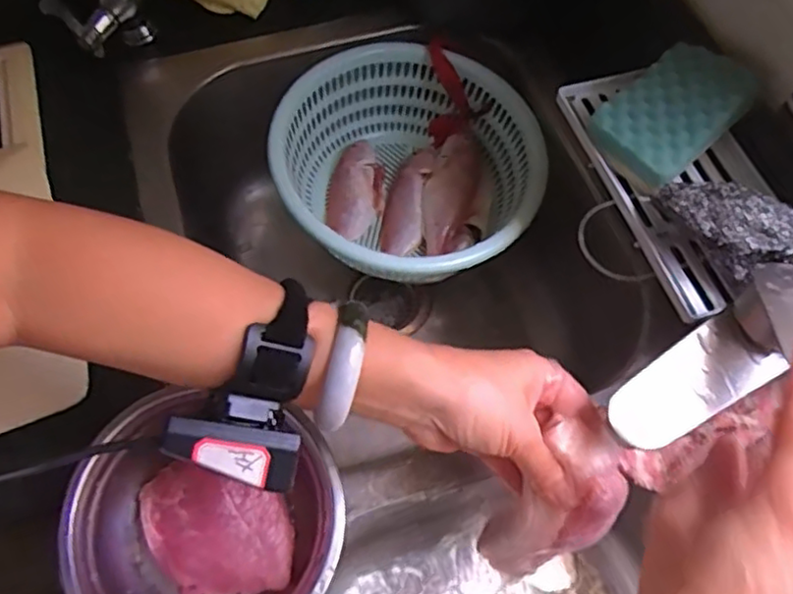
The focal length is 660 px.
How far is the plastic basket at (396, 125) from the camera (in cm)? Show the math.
Edge pixels: (267, 161), (548, 161)
Physical size ≈ 27.8 cm
Size in pixels = 548 − 267 = 281 px
Distance from the camera = focal length × physical size ÷ size in pixels = 660 × 27.8 ÷ 281 = 65.3 cm
